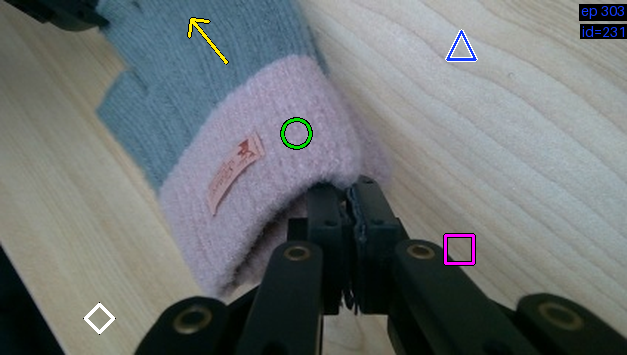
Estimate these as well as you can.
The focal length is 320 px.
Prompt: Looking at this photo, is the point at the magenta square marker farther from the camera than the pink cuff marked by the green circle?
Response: Yep

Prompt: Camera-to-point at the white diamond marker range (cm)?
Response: About 15.8 centimeters

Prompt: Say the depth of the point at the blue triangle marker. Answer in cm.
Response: About 13.5 centimeters

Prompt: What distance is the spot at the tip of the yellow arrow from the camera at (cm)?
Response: About 15.5 centimeters

